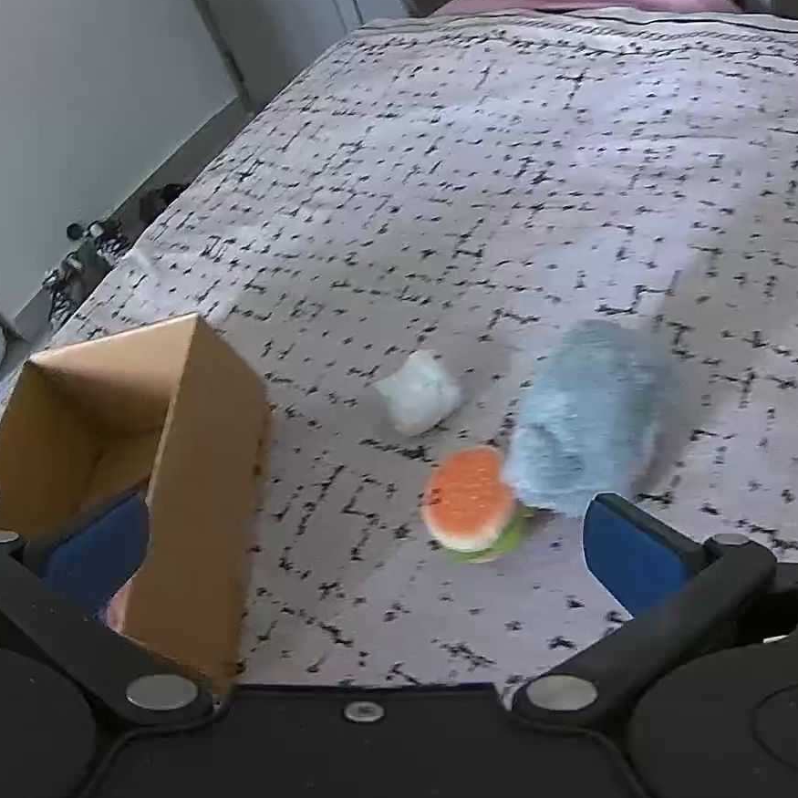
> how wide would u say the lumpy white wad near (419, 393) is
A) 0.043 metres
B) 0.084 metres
A
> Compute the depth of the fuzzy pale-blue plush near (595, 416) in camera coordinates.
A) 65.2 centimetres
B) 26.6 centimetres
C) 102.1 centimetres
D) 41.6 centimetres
B
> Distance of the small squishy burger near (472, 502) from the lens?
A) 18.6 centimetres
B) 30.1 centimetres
B
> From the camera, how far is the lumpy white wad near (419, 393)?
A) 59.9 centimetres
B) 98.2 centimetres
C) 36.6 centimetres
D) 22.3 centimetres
C
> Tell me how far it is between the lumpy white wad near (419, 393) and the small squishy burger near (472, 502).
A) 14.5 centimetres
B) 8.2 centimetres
B
